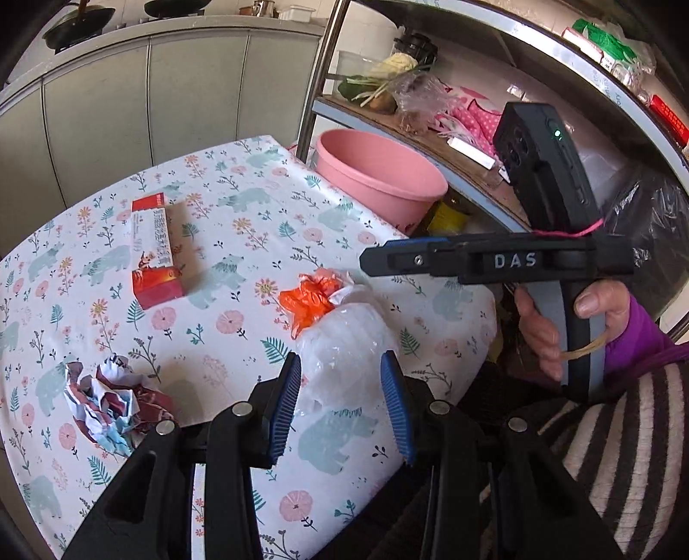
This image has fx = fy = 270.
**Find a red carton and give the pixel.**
(152, 253)

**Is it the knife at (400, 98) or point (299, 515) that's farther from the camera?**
knife not found

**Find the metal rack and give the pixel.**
(318, 77)

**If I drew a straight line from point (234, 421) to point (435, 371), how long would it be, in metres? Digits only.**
0.172

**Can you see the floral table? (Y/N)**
Y

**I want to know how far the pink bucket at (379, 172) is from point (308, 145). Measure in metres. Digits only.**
0.367

